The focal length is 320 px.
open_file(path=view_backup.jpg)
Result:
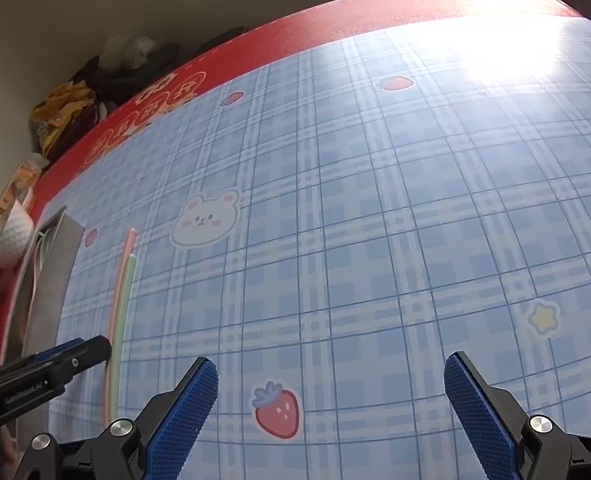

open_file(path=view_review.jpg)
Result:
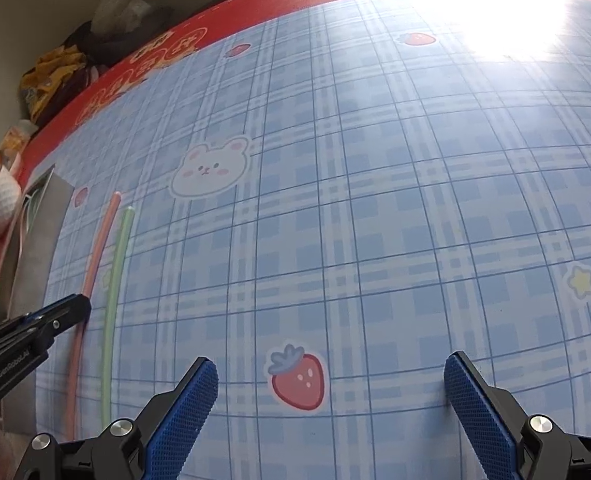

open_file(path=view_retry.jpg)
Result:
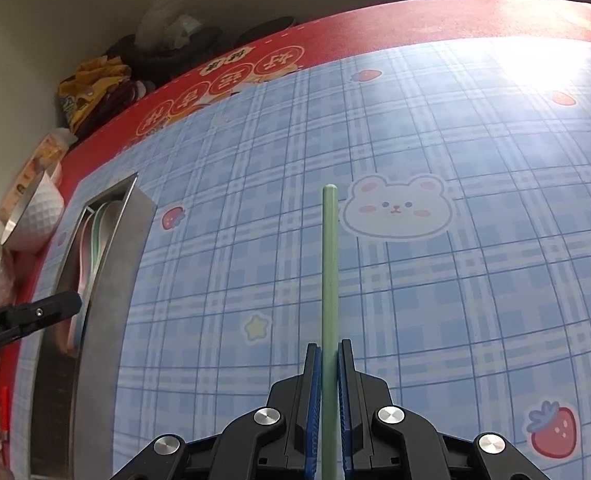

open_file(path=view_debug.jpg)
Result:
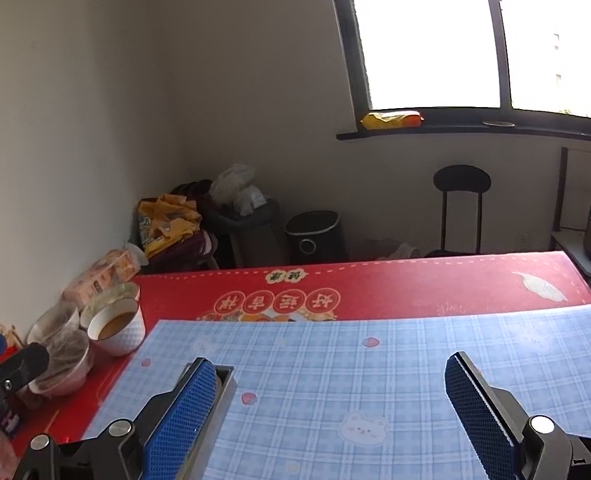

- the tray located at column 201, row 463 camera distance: 343 mm.
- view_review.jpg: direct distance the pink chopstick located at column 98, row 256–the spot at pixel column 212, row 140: 128 mm.
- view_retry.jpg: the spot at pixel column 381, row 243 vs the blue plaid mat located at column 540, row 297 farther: The spot at pixel column 381, row 243.
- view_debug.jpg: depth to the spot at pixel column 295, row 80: 1254 mm.
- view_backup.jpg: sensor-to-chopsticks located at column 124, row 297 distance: 232 mm.
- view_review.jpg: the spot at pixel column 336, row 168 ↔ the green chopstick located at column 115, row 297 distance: 168 mm.
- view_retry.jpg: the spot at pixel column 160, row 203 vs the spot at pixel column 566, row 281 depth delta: 176 mm.
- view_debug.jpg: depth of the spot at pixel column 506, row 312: 482 mm.
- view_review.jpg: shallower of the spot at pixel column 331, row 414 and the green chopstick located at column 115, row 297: The spot at pixel column 331, row 414.
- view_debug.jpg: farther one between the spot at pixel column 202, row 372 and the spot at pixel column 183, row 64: The spot at pixel column 183, row 64.
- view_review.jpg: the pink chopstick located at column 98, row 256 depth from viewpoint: 223 mm.
